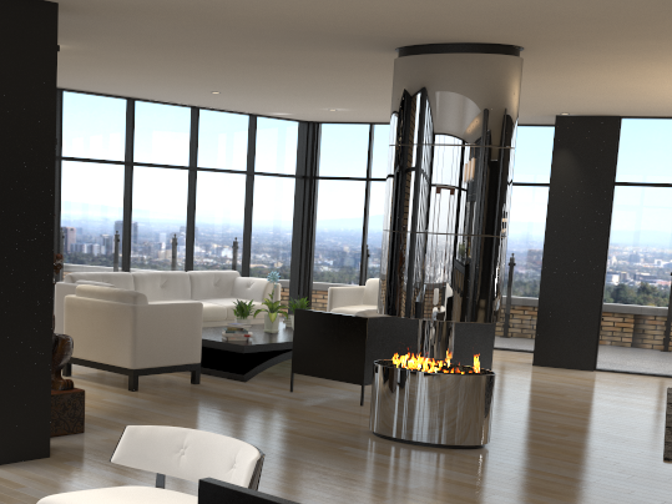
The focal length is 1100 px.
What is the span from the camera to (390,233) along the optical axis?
7.92m

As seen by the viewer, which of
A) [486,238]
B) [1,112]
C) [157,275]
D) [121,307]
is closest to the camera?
[1,112]

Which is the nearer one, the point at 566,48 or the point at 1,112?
the point at 1,112

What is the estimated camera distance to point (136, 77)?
10317 millimetres

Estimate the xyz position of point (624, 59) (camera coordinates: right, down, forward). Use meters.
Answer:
(1.98, -1.31, 8.16)

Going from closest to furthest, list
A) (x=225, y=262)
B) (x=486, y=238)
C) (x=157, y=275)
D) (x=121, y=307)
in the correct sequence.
1. (x=486, y=238)
2. (x=121, y=307)
3. (x=157, y=275)
4. (x=225, y=262)

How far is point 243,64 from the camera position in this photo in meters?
9.09

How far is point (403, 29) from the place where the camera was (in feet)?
23.5

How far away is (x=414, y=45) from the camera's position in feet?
25.6

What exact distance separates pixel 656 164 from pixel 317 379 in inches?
176

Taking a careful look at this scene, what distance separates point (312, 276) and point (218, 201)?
1919 millimetres

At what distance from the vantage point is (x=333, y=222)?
14.6 m

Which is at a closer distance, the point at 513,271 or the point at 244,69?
the point at 244,69

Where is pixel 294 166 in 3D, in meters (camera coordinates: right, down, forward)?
(-0.54, -1.09, 14.49)

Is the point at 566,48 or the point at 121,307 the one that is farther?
the point at 121,307

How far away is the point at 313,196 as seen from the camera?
1462cm

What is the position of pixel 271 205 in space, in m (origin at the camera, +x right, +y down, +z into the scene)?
(-0.83, -0.59, 14.18)

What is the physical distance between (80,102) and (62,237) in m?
1.43

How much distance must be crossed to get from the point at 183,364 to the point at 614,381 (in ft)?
15.4

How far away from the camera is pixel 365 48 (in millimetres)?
8000

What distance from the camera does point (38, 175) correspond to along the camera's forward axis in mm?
6510

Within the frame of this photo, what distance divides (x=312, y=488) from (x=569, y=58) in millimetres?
3708

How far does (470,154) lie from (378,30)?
41.4 inches
